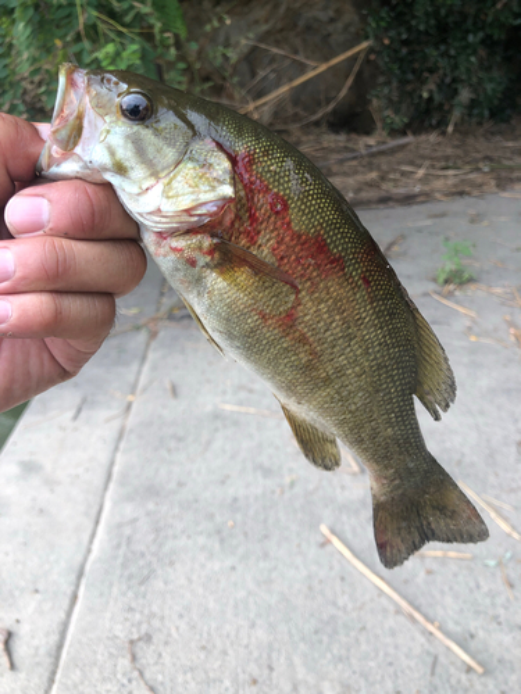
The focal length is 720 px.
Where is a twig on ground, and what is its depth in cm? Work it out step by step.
Pixel: (400, 601)
Edges: (320, 528), (482, 672)
Size in pixels = √((482 - 320)² + (672 - 528)²) = 217 px
Real size ≈ 18.0 cm
Distance from the camera = focal length × real size / size in pixels = 720 × 18.0 / 217 = 59.7 cm
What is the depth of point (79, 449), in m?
0.79
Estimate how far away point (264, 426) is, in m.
0.81
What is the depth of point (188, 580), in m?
0.64
